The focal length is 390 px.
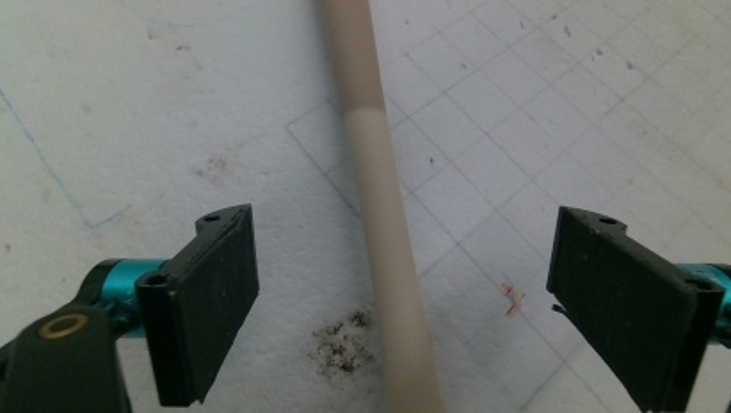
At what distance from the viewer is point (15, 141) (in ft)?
0.430

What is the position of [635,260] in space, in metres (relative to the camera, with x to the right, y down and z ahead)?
(0.049, 0.010, 0.069)

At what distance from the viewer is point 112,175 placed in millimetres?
129

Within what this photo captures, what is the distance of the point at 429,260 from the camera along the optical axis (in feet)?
0.419

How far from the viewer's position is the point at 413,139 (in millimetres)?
144

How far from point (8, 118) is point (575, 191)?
204 millimetres

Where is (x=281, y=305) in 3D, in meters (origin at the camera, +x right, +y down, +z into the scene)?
(-0.026, 0.030, 0.119)

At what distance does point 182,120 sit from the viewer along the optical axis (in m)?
0.139

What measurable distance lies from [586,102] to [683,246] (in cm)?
6.5

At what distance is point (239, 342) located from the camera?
0.114m

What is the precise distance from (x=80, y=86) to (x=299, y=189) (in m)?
0.091

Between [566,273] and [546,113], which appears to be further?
[546,113]

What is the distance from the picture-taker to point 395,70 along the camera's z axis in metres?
0.155

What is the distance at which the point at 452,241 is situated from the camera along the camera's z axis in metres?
0.131

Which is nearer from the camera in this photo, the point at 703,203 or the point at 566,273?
the point at 566,273

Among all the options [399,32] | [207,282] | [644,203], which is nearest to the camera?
[207,282]

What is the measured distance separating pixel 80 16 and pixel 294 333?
0.151 meters

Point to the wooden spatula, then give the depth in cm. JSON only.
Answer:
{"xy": [379, 209], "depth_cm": 13.2}
